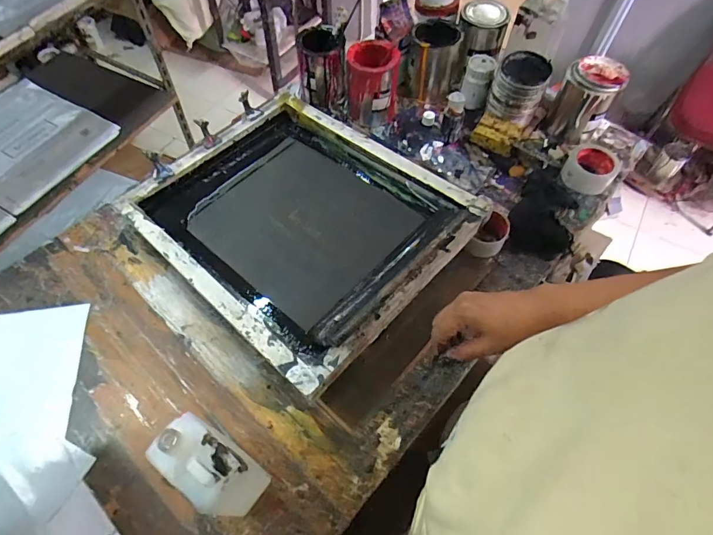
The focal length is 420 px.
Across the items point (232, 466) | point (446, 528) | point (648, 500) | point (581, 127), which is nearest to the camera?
point (648, 500)

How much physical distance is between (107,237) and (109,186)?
1.338 meters

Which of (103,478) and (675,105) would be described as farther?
(675,105)

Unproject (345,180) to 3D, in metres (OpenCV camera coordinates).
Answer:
(-0.022, -0.180, 0.873)

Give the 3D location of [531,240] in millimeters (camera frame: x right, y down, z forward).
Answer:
(334, -52, 810)

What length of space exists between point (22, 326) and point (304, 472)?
0.550 metres

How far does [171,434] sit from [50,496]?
1.063 ft

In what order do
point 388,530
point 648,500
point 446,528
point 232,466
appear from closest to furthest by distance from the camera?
point 648,500, point 446,528, point 232,466, point 388,530

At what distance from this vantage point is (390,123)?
951 millimetres

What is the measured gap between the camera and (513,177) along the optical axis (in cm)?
91.0

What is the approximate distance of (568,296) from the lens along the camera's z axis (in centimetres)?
46.9

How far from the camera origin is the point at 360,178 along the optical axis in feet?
2.836

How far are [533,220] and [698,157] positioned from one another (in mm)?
1721

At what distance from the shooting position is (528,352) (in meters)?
0.400

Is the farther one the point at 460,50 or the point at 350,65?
the point at 460,50

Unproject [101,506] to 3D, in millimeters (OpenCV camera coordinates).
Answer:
(-360, 336, 599)

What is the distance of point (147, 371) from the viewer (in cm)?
69.7

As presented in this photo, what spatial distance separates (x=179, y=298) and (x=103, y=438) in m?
0.245

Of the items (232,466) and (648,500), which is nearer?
(648,500)

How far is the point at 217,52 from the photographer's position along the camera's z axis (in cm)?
231.7

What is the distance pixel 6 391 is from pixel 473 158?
3.148 ft

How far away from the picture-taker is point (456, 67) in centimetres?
100.5

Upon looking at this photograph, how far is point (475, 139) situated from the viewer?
0.931m
